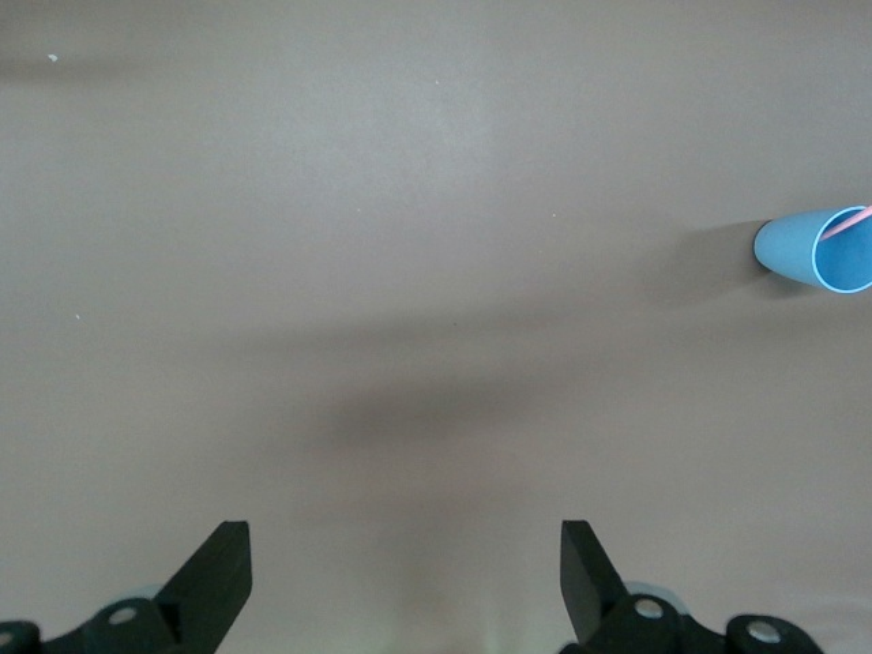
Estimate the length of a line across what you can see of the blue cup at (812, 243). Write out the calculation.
Physical size: about 7.1 cm
Endpoints: (812, 211), (812, 285)
Size in the image = 285 - 211 = 74 px
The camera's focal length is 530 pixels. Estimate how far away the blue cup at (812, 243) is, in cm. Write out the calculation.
Distance = focal length * physical size / size in the image = 530 * 7.1 / 74 = 50.9 cm
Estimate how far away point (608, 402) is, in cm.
60.2
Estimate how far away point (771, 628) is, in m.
0.09
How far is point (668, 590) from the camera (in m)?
0.67
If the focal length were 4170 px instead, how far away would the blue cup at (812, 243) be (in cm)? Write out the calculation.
Distance = focal length * physical size / size in the image = 4170 * 7.1 / 74 = 400.1 cm
